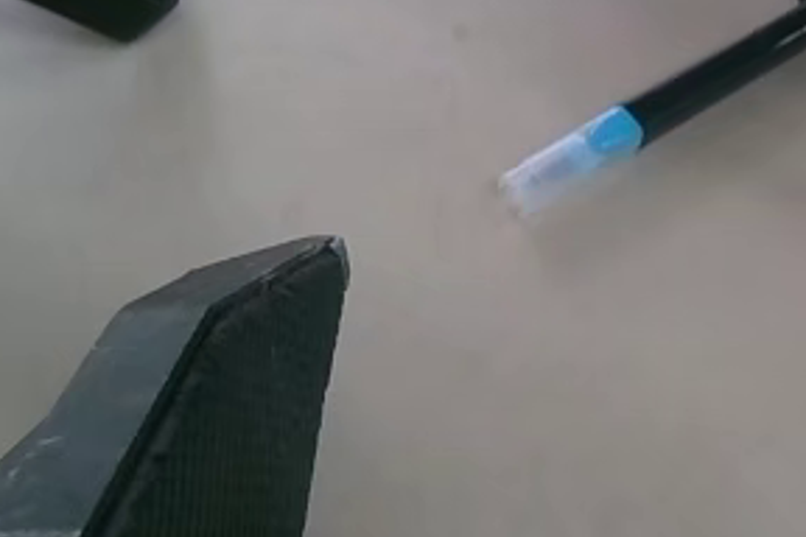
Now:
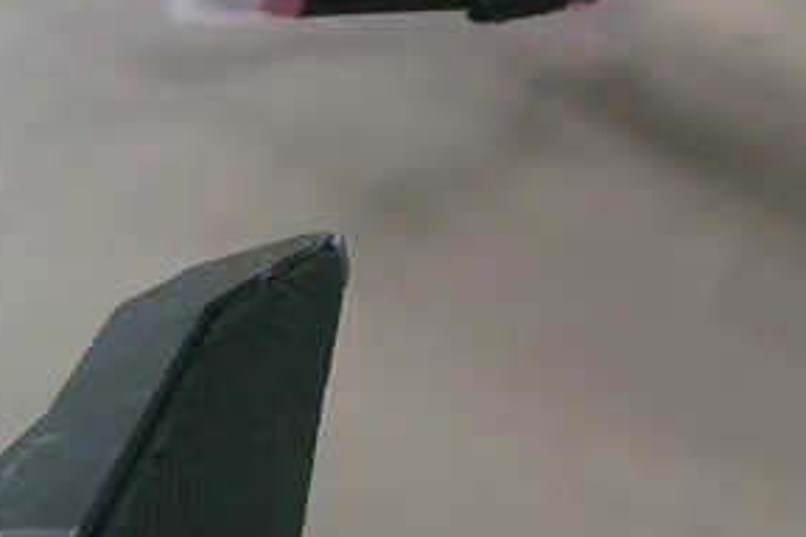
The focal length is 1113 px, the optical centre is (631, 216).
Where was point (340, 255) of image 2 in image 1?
on the gripper
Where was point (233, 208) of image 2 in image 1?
out of view
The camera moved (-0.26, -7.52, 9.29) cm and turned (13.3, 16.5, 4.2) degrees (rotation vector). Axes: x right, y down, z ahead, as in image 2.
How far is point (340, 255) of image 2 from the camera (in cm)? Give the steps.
Match in image 1: it moves with the camera, so can't triangulate
Estimated depth: about 10.0 cm
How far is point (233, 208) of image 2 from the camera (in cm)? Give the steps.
Match in image 1: out of view, so can't triangulate
Estimated depth: about 25.7 cm
